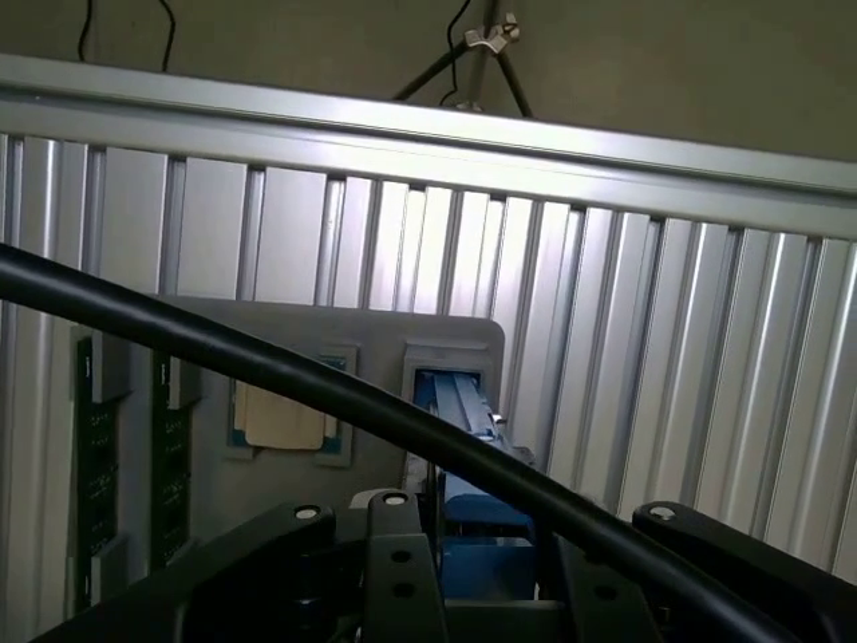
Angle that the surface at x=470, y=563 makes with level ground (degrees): 4
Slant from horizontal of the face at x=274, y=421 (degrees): 5
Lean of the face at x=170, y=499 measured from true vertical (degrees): 21
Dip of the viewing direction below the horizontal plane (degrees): 85
